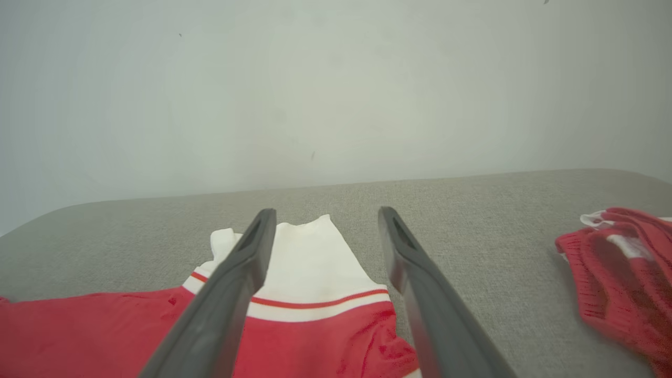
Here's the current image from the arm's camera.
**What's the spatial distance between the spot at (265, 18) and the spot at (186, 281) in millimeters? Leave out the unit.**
425

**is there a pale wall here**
yes

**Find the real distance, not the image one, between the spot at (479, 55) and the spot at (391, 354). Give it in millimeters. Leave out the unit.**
460

